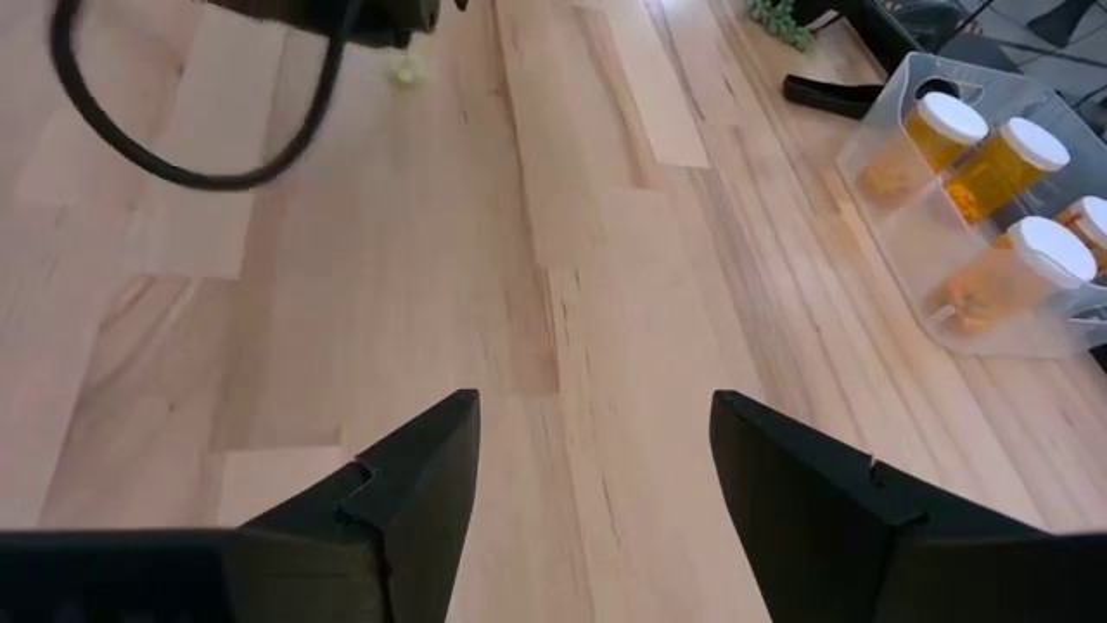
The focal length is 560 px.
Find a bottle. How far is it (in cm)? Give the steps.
Position in the image: (1035, 265)
Endpoints: (992, 246), (1023, 312)
Size in the image = sqrt((1023 - 992)^2 + (312 - 246)^2) = 73 px
Real size ≈ 4.1 cm
Depth = focal length * real size / size in the image = 560 * 4.1 / 73 = 31.5 cm
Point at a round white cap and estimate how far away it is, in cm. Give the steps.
Position in the image: (947, 113)
Endpoints: (920, 99), (983, 137)
Size in the image = sqrt((983 - 920)^2 + (137 - 99)^2) = 74 px
Real size ≈ 4.5 cm
Depth = focal length * real size / size in the image = 560 * 4.5 / 74 = 34.1 cm
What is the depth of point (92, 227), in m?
0.24
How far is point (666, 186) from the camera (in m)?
0.36
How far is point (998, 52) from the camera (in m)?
2.94
